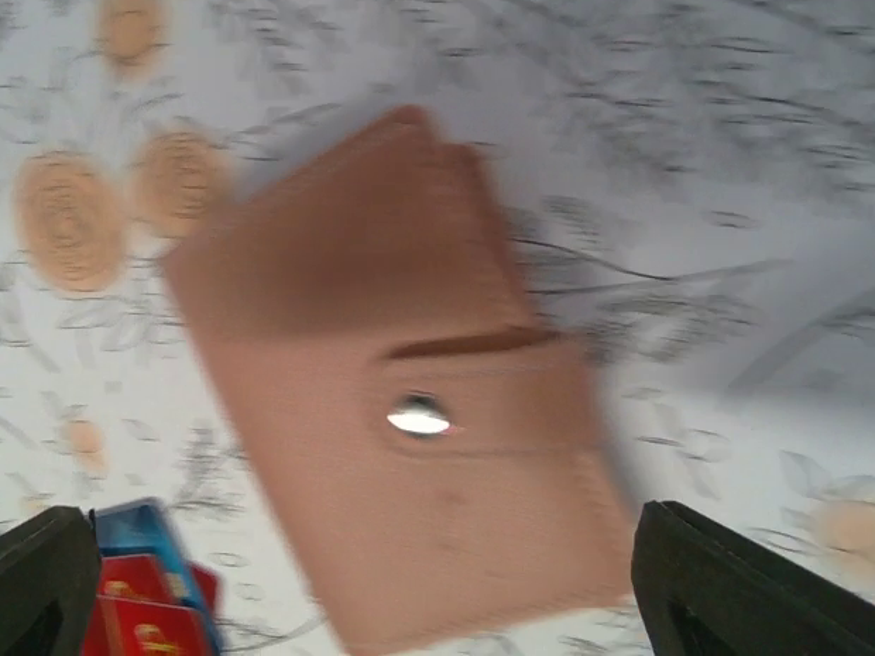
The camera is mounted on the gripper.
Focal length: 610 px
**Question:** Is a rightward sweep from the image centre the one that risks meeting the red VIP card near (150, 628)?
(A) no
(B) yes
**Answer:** (A)

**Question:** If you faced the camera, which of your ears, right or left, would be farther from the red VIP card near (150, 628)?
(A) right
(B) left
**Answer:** (B)

